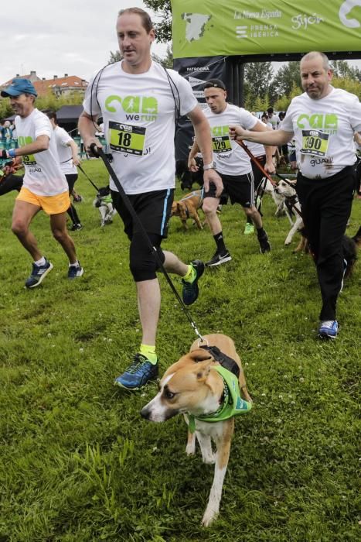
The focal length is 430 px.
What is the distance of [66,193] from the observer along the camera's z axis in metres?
5.80

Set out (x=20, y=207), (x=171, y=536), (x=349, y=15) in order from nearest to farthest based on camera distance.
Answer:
(x=171, y=536), (x=20, y=207), (x=349, y=15)

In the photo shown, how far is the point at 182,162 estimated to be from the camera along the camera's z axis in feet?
45.2

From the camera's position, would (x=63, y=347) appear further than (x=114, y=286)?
No

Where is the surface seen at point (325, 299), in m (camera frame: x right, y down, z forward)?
(1.35, 0.26, 4.02)

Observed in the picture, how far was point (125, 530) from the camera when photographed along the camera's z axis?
86.5 inches

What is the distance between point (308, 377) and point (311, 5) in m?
12.0

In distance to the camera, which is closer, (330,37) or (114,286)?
(114,286)

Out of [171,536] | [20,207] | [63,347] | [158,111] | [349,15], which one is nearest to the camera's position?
[171,536]

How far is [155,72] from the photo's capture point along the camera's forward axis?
3.28m

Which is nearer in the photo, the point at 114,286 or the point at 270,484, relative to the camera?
the point at 270,484

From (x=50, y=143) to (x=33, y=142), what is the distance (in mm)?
463

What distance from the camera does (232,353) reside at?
2865mm

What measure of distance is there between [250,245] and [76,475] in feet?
16.6

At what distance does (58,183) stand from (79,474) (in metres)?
4.07

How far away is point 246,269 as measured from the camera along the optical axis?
586 cm

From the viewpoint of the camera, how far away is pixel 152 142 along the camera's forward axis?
329cm

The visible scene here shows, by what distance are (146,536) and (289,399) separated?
4.58ft

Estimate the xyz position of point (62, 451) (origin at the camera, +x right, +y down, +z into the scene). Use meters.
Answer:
(-0.74, 1.12, 2.71)

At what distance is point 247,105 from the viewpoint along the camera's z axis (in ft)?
145

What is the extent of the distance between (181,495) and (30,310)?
131 inches

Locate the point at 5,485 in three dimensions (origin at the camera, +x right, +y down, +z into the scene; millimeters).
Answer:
(-1001, 1229, 2482)

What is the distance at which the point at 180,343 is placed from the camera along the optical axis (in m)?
4.01
